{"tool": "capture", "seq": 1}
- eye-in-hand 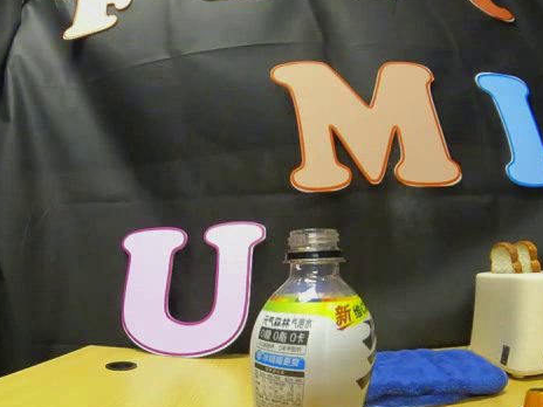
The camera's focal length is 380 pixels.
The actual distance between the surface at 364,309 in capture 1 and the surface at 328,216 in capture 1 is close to 62.6 cm.
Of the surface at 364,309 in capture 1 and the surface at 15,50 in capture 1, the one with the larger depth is the surface at 15,50 in capture 1.
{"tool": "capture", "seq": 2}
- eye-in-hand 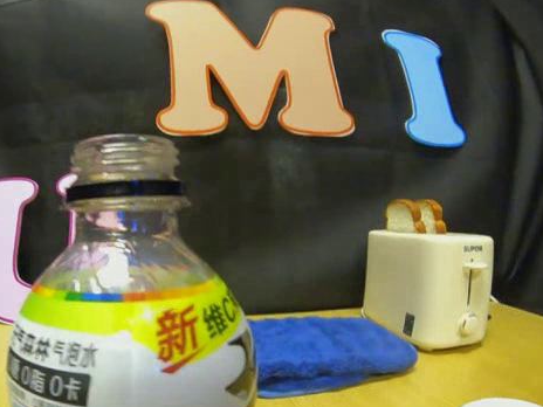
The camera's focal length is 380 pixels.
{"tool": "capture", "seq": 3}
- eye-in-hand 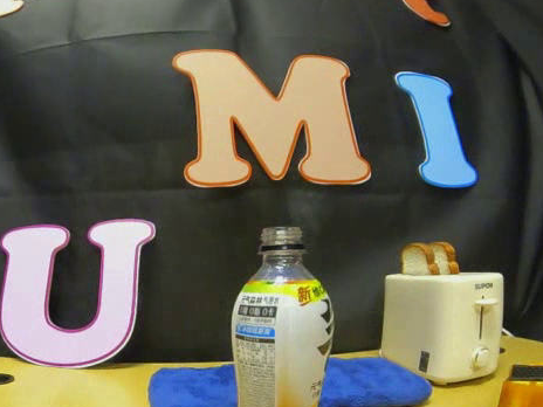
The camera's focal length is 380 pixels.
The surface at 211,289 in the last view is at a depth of 77.9 cm.
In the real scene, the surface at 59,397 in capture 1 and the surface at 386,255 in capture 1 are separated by 68.4 cm, point to point.
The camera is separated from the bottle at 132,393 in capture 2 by 5.6 cm.
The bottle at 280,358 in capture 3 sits 20.0 cm from the camera.
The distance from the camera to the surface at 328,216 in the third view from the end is 80.1 cm.
